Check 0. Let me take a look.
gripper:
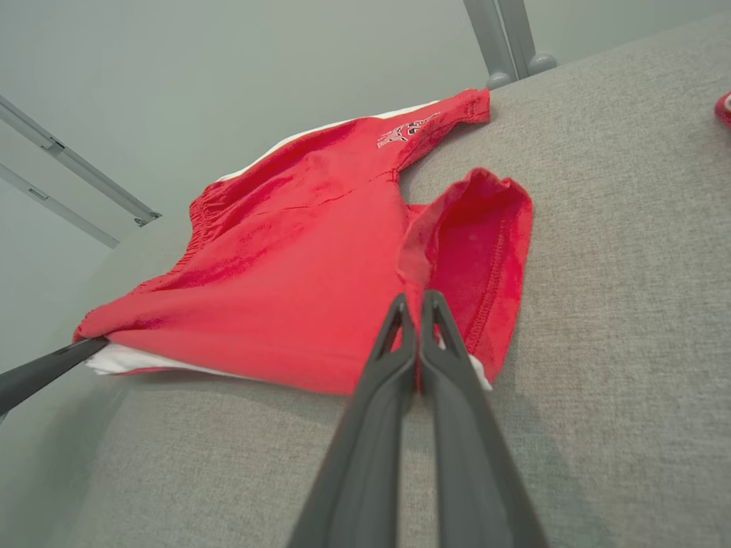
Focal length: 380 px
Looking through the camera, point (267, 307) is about 23.7 cm away.
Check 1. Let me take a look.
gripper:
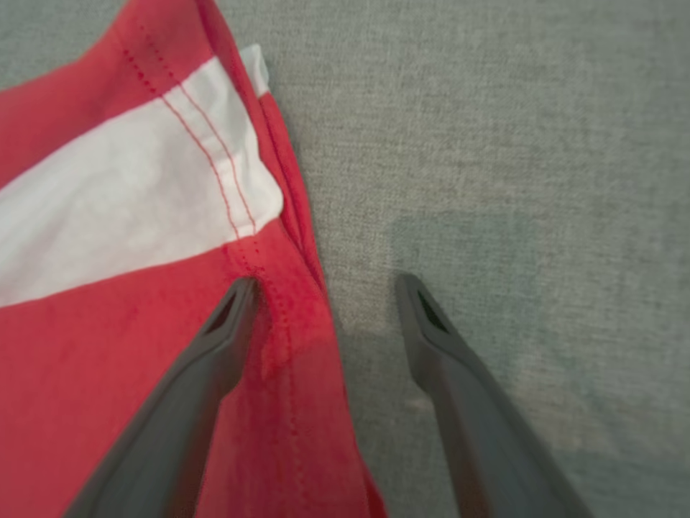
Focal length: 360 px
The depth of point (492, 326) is 9.7 cm.
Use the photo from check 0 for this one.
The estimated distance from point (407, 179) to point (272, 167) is 15.8 cm.
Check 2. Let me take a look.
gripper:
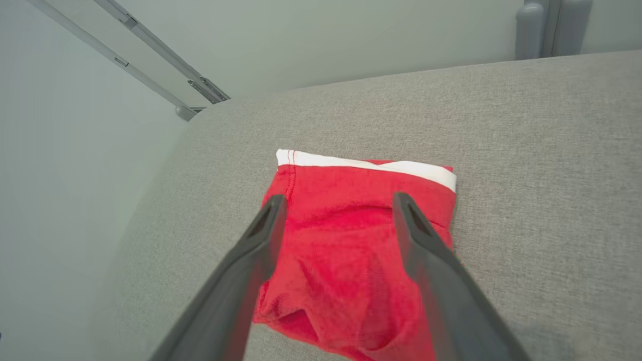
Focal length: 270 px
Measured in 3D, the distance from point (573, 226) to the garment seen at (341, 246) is 15.7 cm.
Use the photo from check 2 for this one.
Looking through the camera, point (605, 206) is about 16.8 cm away.
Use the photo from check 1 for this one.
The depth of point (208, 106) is 10.9 cm.
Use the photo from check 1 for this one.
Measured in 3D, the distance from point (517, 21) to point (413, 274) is 8.3 cm.
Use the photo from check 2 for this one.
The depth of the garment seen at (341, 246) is 19.0 cm.
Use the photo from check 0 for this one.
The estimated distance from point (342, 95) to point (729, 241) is 63.1 cm.
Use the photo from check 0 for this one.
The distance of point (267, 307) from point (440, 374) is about 17.9 cm.
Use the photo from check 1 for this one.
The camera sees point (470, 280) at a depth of 9.9 cm.
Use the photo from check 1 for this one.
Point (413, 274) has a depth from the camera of 10.1 cm.
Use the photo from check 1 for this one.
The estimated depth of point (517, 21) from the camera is 10.9 cm.
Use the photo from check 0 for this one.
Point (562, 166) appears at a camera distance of 20.3 cm.
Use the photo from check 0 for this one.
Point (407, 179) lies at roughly 27.6 cm from the camera.
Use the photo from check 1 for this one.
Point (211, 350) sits 7.8 cm from the camera.
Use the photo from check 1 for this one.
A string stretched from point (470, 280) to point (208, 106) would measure 9.4 cm.
